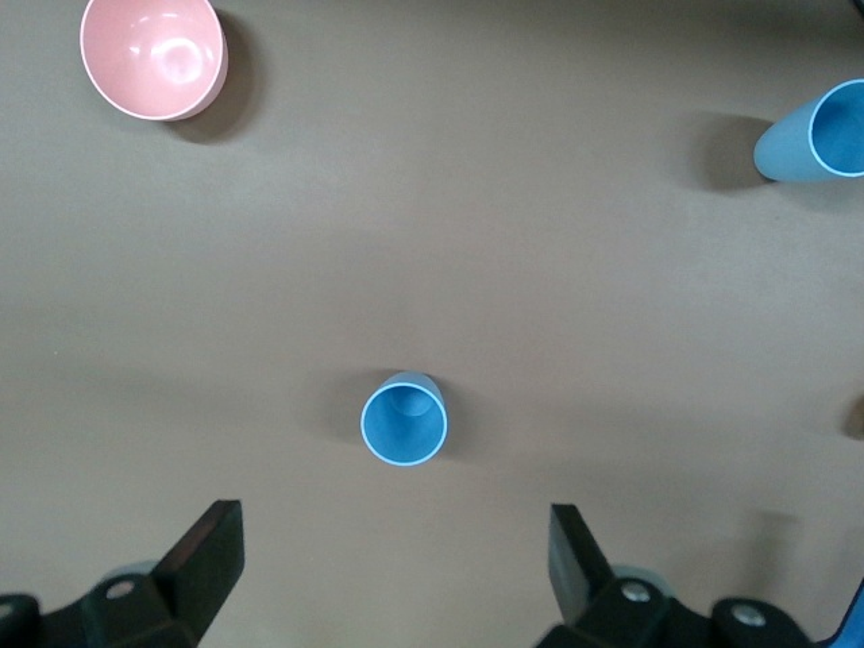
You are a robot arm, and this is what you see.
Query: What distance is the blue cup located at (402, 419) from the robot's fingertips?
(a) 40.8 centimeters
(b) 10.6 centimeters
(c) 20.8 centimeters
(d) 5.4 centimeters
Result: (a)
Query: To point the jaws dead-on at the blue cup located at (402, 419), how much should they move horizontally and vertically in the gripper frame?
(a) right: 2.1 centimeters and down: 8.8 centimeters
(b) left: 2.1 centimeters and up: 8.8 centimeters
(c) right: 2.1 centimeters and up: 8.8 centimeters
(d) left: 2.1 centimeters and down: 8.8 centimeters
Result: (d)
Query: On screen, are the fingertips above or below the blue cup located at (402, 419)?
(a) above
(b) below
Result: (b)
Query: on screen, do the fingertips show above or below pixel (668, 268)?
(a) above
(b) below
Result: (b)
